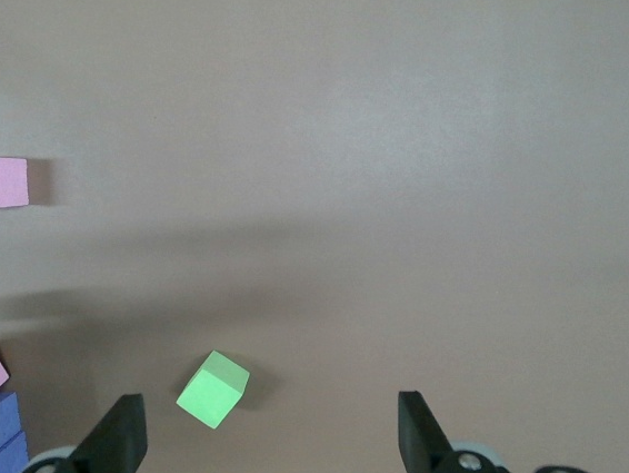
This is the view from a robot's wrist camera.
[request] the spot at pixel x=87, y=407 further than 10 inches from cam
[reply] yes
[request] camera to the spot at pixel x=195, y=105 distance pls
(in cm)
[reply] 52.8 centimetres
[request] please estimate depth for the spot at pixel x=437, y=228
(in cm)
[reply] 54.6 centimetres
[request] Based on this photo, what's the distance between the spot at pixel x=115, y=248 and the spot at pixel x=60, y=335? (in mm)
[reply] 148 millimetres
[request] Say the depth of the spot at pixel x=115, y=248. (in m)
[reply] 0.553 metres
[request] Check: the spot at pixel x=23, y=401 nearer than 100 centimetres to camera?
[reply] yes
